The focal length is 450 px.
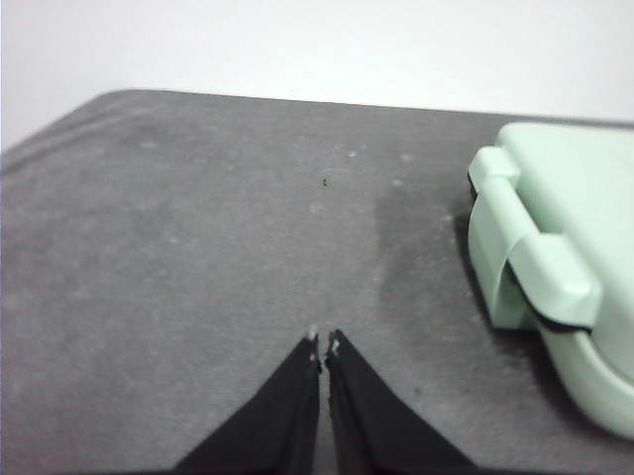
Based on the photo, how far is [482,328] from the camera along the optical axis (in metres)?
0.295

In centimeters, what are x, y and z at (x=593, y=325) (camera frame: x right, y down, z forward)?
(12.6, 4.1, 21.2)

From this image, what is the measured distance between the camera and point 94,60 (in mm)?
664

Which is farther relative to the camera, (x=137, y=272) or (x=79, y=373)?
(x=137, y=272)

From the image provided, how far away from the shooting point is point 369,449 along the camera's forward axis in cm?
7.1

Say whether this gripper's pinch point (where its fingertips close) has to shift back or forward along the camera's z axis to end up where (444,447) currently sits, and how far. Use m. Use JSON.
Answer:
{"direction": "back", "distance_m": 0.052}

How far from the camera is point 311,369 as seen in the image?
98mm

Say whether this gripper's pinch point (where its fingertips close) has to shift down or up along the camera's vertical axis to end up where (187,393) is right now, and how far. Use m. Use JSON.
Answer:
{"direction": "down", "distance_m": 0.054}

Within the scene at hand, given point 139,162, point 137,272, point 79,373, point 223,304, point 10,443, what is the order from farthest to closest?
point 139,162
point 137,272
point 223,304
point 79,373
point 10,443

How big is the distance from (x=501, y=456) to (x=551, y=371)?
0.237 ft

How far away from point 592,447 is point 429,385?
3.32 inches

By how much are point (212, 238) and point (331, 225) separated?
101 millimetres

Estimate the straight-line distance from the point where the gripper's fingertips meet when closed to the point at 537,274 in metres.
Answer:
0.150

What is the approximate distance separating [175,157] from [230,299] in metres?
0.244

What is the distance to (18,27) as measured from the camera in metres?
0.640

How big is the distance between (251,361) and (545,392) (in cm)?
16.8

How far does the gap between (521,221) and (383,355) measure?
4.51 inches

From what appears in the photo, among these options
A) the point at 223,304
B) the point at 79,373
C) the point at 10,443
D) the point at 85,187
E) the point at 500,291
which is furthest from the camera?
the point at 85,187

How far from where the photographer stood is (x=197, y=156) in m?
0.493

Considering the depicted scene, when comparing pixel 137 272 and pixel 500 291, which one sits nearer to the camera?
pixel 500 291

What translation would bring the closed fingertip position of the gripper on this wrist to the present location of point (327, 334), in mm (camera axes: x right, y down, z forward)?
(1, 31, 159)

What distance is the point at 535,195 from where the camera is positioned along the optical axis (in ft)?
0.935

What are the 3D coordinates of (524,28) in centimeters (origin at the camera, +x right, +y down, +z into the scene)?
(27.4, -28.8, 61.9)

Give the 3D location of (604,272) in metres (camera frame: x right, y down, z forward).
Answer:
(0.132, 0.016, 0.213)

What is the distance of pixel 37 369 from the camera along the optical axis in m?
0.249

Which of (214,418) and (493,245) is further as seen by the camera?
(493,245)

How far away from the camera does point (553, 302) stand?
21.6cm
